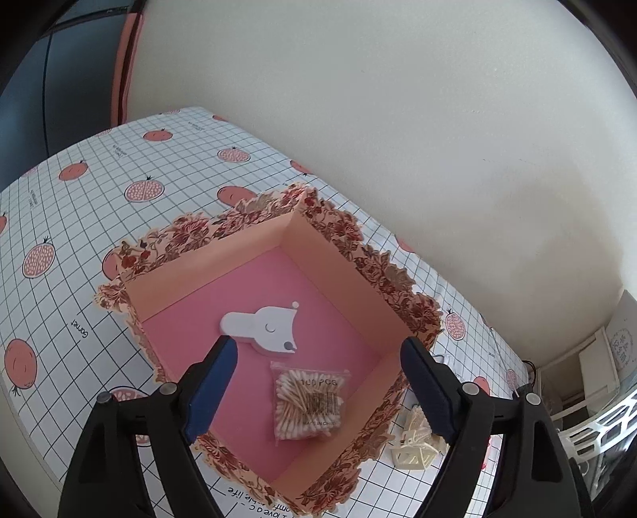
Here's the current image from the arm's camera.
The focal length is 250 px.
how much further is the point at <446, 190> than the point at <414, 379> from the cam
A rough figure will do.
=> 14 inches
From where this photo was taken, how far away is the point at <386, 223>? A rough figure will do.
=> 23 inches
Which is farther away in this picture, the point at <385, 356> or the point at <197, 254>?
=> the point at <385, 356>
